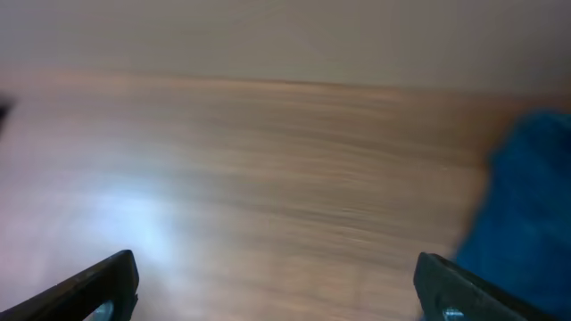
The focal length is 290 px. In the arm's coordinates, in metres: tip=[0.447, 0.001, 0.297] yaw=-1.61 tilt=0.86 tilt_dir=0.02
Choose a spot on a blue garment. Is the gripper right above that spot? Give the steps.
Blue garment: pixel (514, 251)
Spot straight below the gripper: (300, 284)
Error right in the picture ≈ 0.260 m
Error up in the picture ≈ 0.038 m
Picture right, in the arm's axes = (cos(yaw), sin(yaw)) = (cos(-1.61), sin(-1.61)) = (-0.039, -0.999)
Picture up, in the arm's axes = (-sin(yaw), cos(yaw)) = (0.999, -0.039)
Move = error right × picture right + error up × picture up = 0.260 × (-0.039, -0.999) + 0.038 × (0.999, -0.039) = (0.028, -0.261) m
Goal = tip + move = (0.447, 0.001) + (0.028, -0.261) = (0.475, -0.260) m
Distance to move = √(0.028² + (-0.261)²) = 0.262 m
Lined up (within 0.02 m)? 0.262 ≥ 0.02, so no
